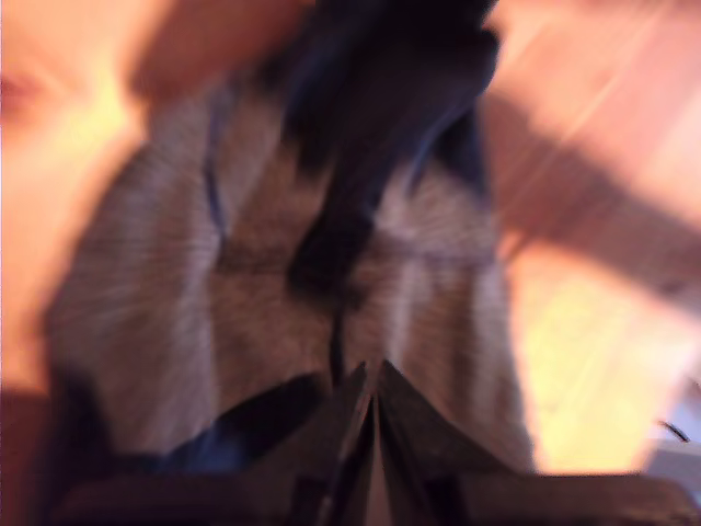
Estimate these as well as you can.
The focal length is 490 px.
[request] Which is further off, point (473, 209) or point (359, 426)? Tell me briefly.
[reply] Looks like point (473, 209).
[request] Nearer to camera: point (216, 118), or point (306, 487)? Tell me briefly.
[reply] Point (306, 487).
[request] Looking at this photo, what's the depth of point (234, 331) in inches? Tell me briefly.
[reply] Estimated at 7 inches.
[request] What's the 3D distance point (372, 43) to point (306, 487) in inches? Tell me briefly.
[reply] ~7 inches
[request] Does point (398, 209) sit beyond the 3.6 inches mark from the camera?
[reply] Yes
